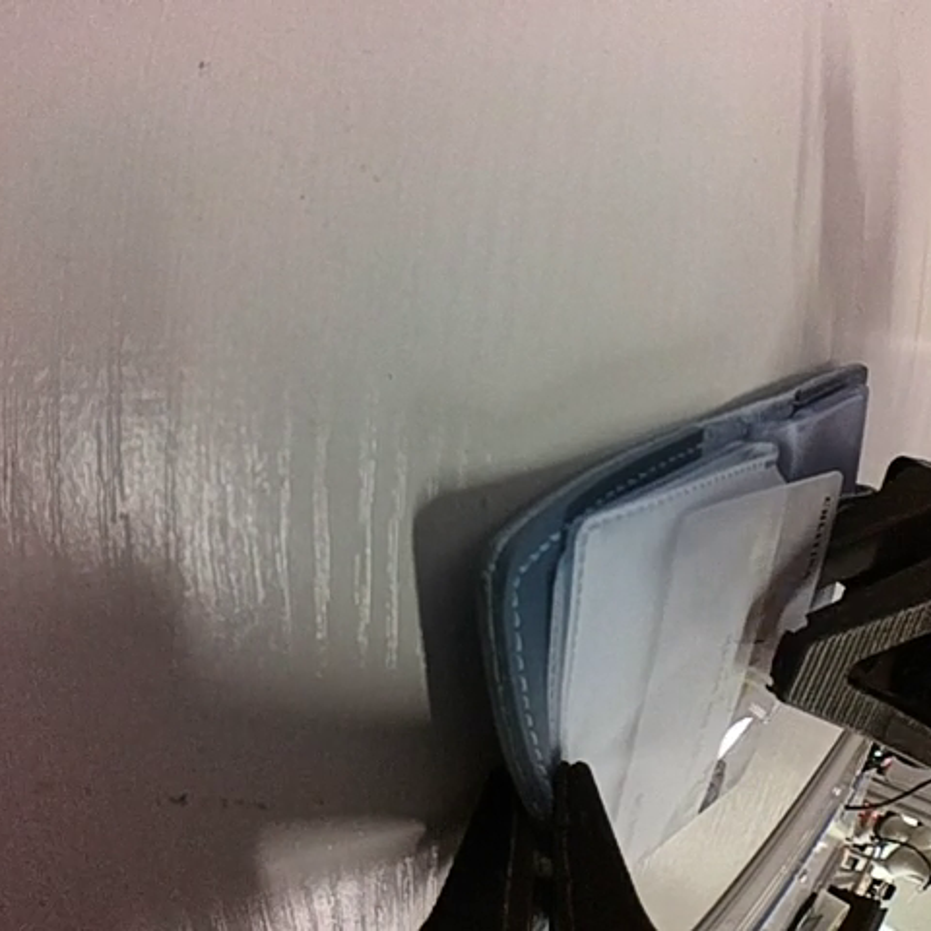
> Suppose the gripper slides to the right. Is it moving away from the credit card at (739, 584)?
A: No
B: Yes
A
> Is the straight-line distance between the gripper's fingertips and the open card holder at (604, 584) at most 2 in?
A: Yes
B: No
A
